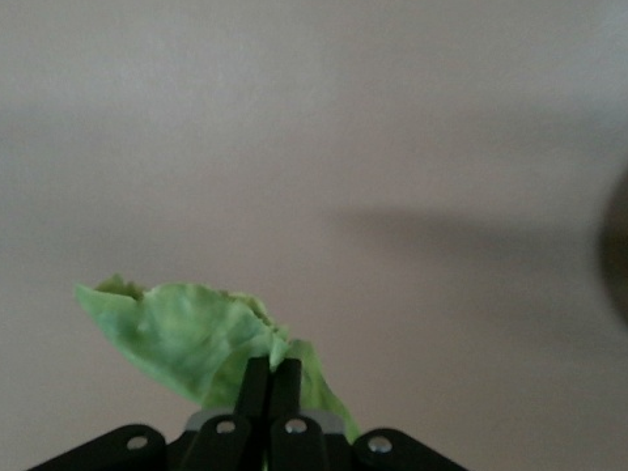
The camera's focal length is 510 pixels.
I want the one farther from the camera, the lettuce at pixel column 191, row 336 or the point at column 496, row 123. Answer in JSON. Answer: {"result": "point at column 496, row 123"}
